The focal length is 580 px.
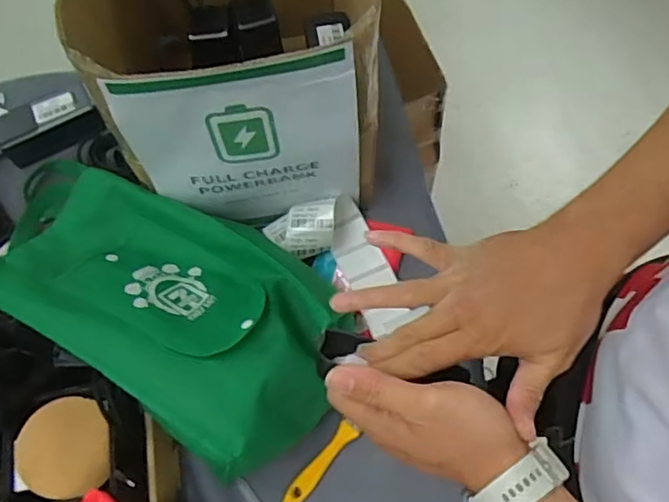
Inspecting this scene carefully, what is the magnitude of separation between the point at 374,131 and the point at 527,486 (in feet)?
1.219

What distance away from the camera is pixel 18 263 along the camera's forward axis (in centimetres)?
56.6

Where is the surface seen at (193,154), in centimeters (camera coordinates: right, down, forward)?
(-13.6, -9.3, 56.2)

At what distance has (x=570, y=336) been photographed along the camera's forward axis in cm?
37.3

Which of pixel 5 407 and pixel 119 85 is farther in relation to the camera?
pixel 5 407

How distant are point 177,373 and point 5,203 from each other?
0.408 metres

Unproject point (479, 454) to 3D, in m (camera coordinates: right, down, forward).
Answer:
(0.085, 0.119, 0.342)

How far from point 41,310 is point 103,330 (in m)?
0.066

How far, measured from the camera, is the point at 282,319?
556 millimetres

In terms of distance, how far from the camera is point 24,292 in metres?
0.533

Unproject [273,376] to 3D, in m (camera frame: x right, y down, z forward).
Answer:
(-0.056, 0.113, 0.527)

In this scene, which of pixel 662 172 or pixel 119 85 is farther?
pixel 119 85

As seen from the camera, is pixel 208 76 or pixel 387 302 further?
pixel 208 76

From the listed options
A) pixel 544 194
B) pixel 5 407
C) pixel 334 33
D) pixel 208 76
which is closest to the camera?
pixel 208 76

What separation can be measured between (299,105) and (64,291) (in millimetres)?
274

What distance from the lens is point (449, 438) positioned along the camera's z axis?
0.345 m

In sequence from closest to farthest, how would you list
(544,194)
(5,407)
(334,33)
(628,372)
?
(628,372)
(5,407)
(334,33)
(544,194)

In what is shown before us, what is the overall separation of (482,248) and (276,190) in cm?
28.6

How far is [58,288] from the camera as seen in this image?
0.538m

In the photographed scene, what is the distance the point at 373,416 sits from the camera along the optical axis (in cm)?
37.1

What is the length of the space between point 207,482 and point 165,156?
1.069 feet

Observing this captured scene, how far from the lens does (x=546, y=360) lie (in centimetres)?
37.4

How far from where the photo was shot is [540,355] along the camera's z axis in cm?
37.5
